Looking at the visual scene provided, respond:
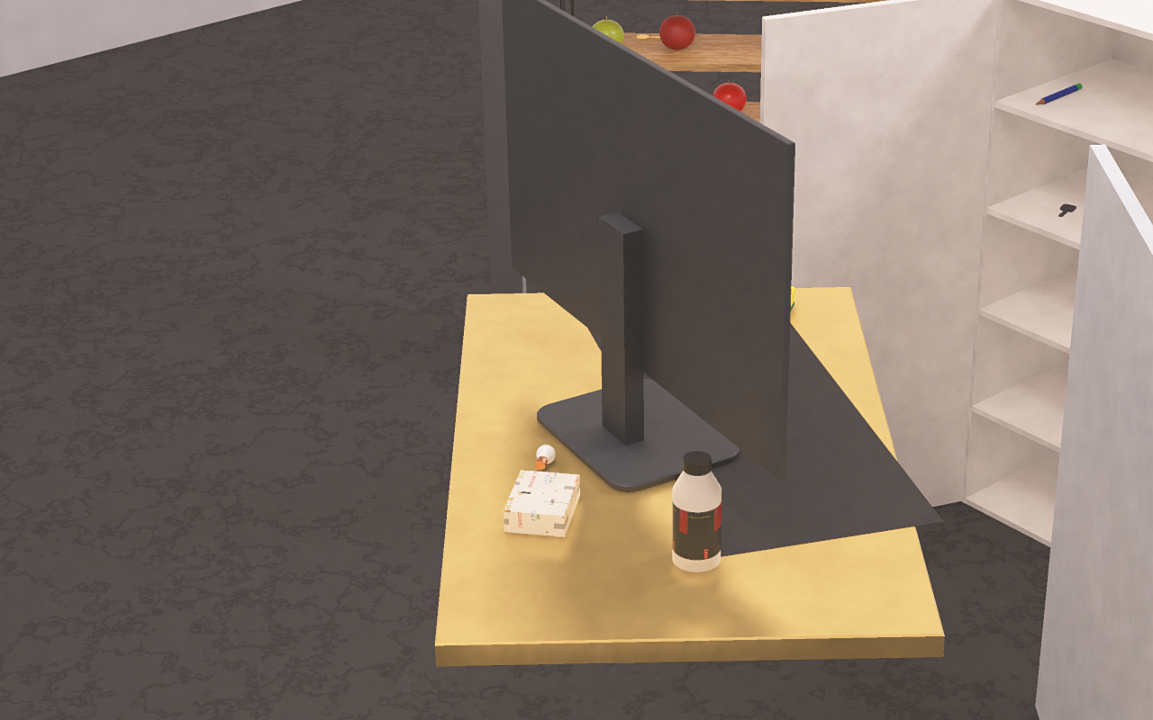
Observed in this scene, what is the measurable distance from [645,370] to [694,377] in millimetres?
115

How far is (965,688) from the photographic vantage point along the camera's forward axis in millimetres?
3280

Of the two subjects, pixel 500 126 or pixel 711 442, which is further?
pixel 500 126

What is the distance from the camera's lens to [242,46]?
594.8 centimetres

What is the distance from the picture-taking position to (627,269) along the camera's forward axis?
2.408 metres

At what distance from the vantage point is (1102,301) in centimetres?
276.7

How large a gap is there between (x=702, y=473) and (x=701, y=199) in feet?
0.945

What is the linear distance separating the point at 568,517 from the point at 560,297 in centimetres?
36.1

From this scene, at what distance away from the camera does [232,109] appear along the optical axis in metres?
5.520

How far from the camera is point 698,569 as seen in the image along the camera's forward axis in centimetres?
228.8

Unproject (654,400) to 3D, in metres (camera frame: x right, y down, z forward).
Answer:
(0.094, 0.048, 2.608)

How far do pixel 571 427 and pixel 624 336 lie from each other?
0.536 feet

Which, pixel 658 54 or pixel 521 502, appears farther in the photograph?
pixel 658 54

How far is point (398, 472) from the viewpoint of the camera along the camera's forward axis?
3883 mm

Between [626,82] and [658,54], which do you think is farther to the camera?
[658,54]

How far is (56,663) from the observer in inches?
133.19

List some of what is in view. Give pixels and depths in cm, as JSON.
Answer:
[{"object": "bottle", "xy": [696, 515], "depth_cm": 225.7}, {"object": "bulb", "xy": [544, 456], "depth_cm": 248.1}]

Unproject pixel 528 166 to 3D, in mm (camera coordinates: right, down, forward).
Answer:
(-59, -236, 2624)
